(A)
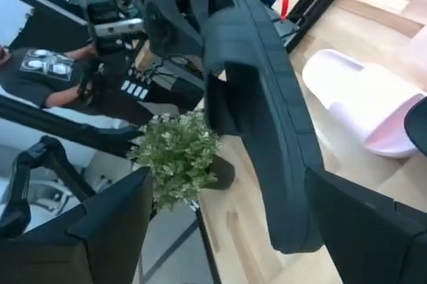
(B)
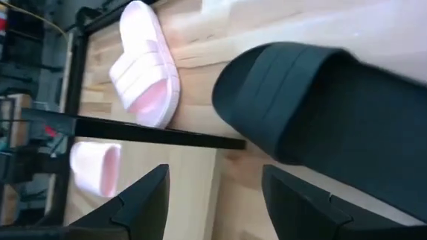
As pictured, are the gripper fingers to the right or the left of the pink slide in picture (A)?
left
